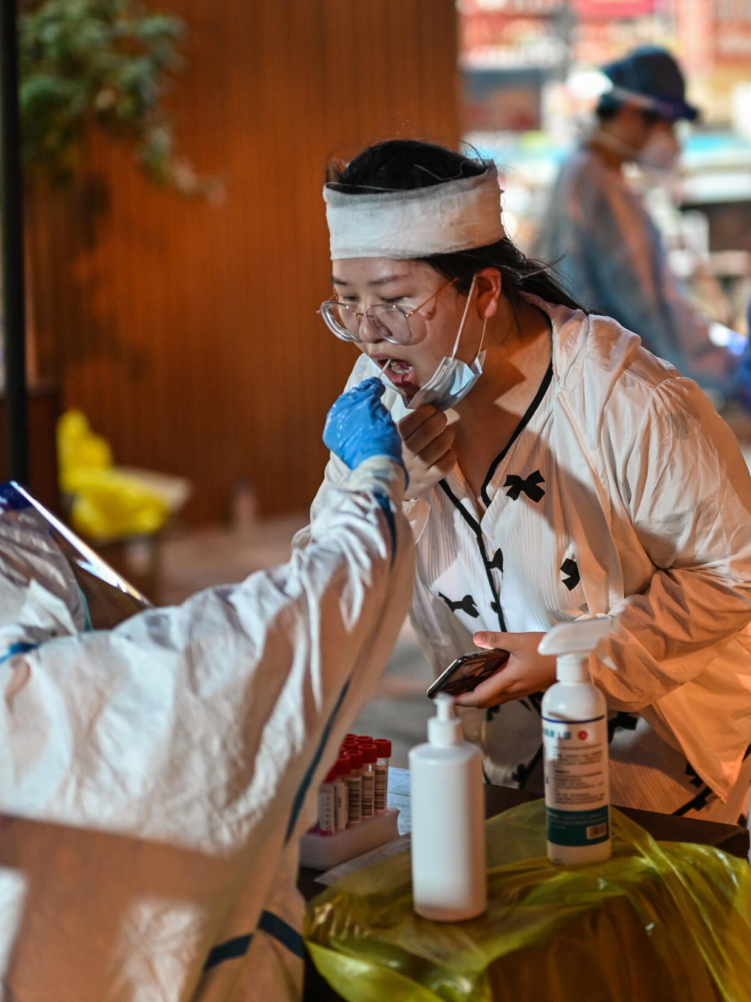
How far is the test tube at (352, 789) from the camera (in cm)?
215.4
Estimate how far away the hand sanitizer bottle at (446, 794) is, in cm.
200.1
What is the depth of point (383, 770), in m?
2.18
